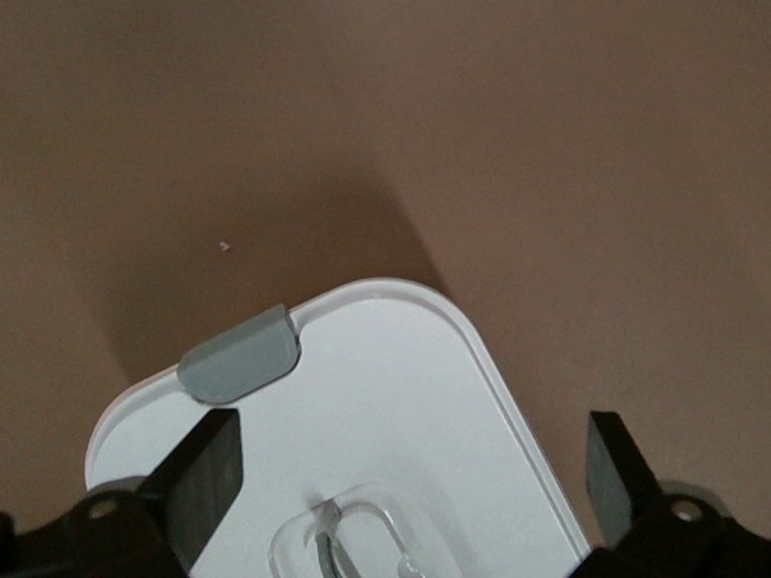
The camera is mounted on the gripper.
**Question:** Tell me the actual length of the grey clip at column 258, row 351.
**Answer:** The estimated length of the grey clip at column 258, row 351 is 2.6 inches.

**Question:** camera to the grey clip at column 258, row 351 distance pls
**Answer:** As far as I can tell, the grey clip at column 258, row 351 is 12.1 inches from the camera.

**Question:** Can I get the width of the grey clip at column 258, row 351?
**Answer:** The estimated width of the grey clip at column 258, row 351 is 1.4 inches.

